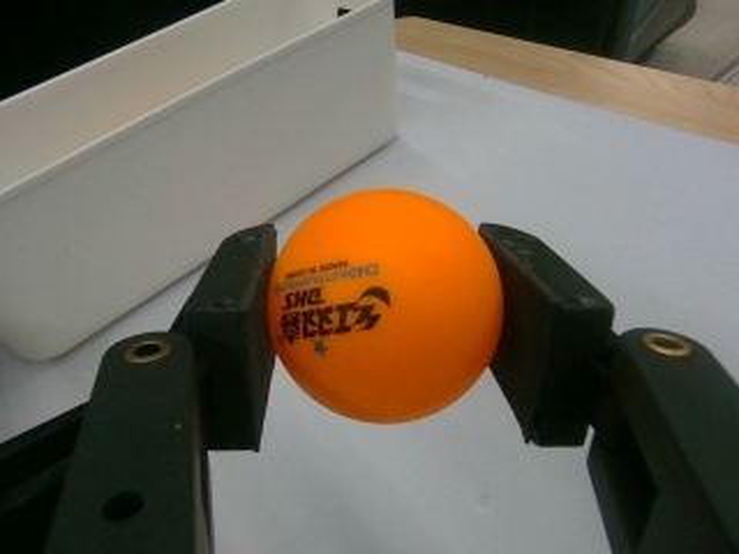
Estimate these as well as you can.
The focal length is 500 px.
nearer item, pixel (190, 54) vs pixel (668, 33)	pixel (190, 54)
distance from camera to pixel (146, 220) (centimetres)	24.2
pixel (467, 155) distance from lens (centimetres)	32.4
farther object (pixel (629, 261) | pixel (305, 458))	pixel (629, 261)
